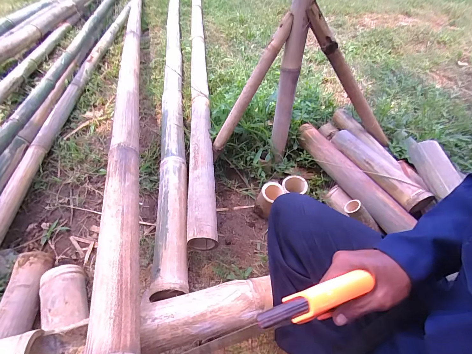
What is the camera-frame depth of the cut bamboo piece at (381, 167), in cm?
78.6
